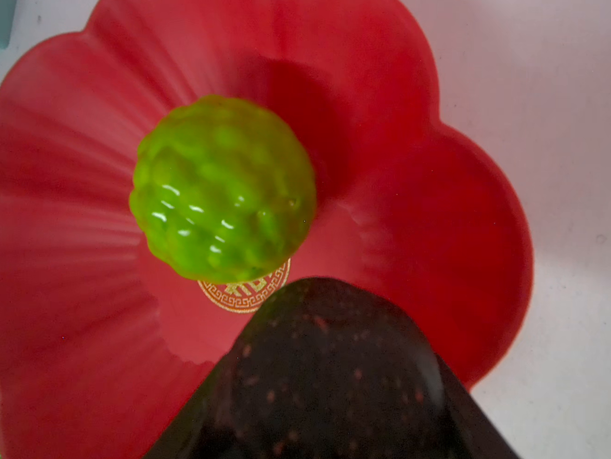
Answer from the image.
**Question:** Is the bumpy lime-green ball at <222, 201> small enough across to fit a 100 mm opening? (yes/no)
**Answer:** Yes.

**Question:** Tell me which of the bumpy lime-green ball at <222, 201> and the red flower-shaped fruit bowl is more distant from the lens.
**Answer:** The red flower-shaped fruit bowl.

